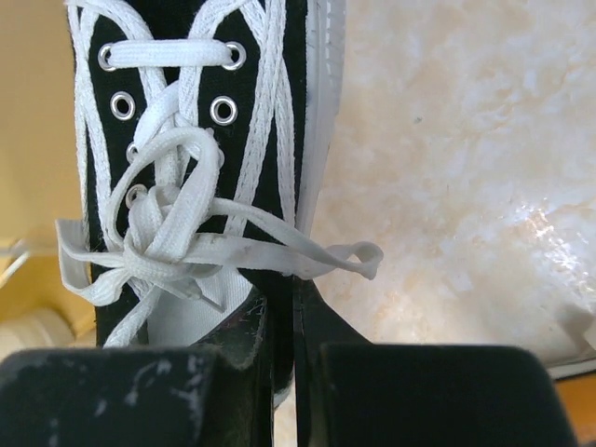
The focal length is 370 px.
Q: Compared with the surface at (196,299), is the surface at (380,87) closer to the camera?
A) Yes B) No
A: B
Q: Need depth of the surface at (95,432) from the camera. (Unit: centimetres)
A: 2.9cm
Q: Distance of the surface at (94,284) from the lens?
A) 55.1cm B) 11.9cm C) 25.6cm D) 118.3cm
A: B
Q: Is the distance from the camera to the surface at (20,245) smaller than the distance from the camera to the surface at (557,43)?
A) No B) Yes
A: B
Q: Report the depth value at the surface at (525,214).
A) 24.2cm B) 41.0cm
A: A
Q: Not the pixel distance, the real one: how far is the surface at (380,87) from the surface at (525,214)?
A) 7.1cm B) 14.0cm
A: B
